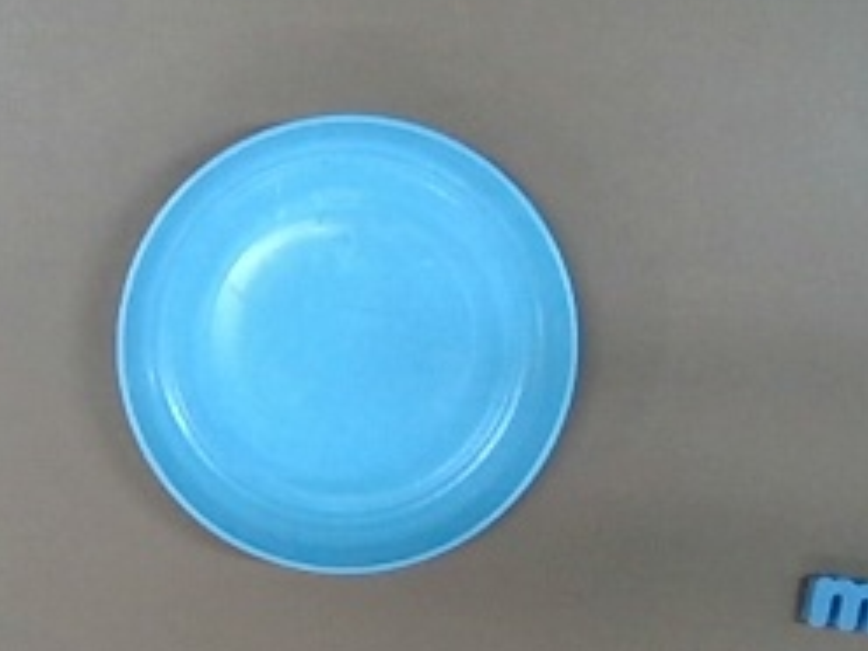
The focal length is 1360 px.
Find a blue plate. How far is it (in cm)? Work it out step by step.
Pixel: (348, 316)
Edge pixels: (120, 344), (575, 344)
Size in the image = 575 - 120 = 455 px
Real size ≈ 19.7 cm
Depth = focal length × real size / size in the image = 1360 × 19.7 / 455 = 58.9 cm
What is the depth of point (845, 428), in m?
0.622
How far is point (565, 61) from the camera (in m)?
0.600
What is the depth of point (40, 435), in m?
0.614
